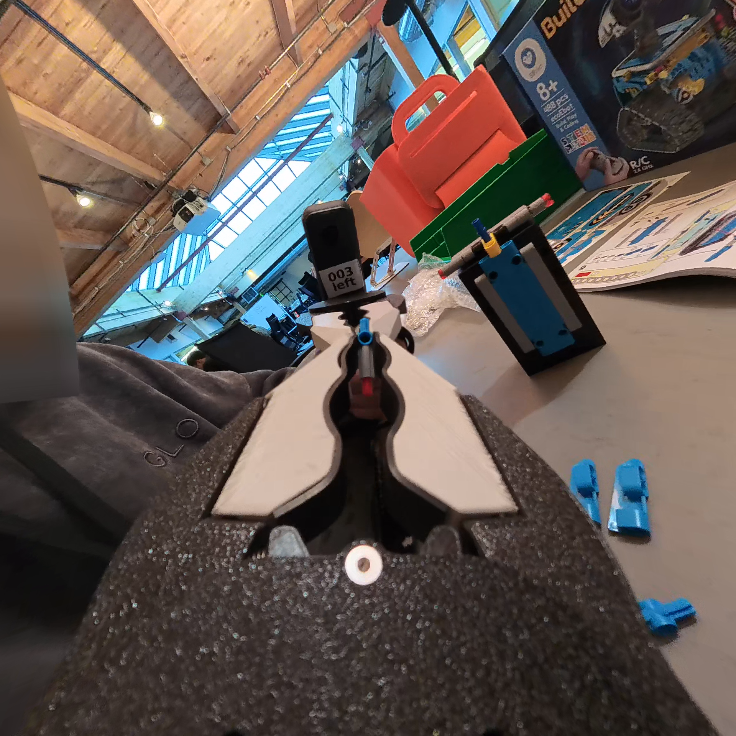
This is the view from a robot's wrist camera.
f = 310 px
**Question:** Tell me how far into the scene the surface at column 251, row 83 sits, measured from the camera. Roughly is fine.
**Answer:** 4.26 meters

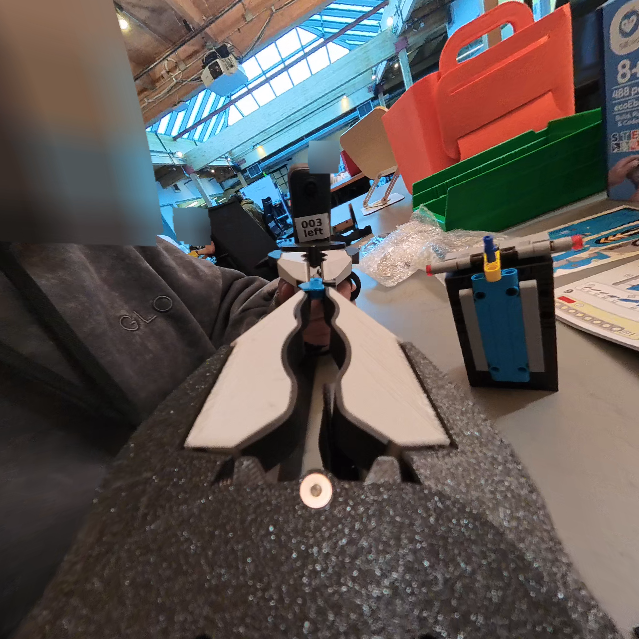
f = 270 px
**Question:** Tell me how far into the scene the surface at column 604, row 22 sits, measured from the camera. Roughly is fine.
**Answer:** 0.30 meters

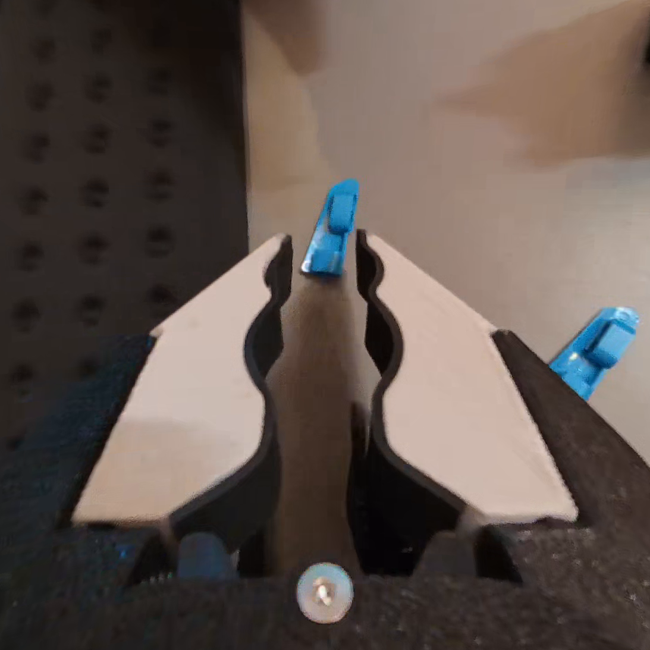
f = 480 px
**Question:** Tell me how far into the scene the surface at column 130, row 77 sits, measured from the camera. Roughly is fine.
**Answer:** 0.17 meters

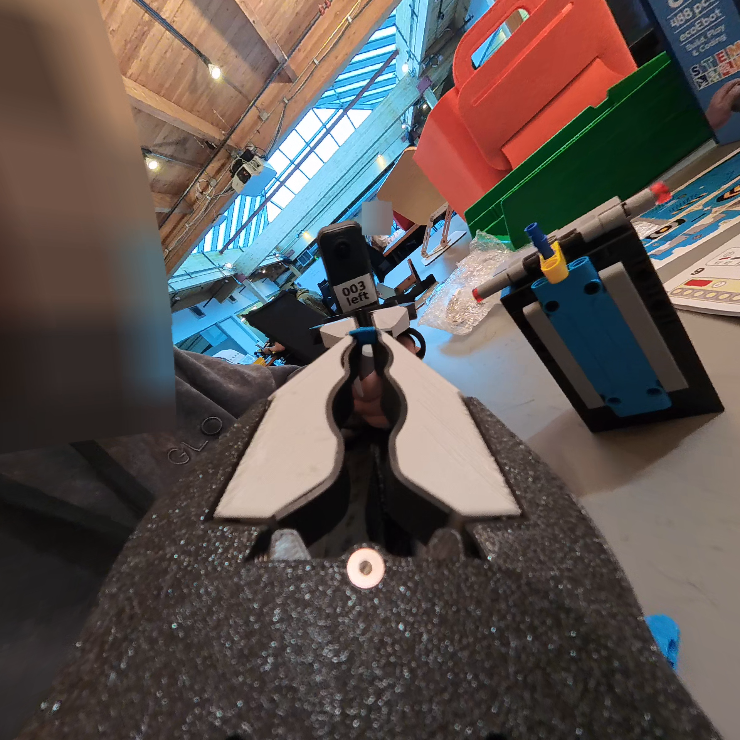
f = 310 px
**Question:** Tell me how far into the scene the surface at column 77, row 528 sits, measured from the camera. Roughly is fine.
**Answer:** 0.22 meters

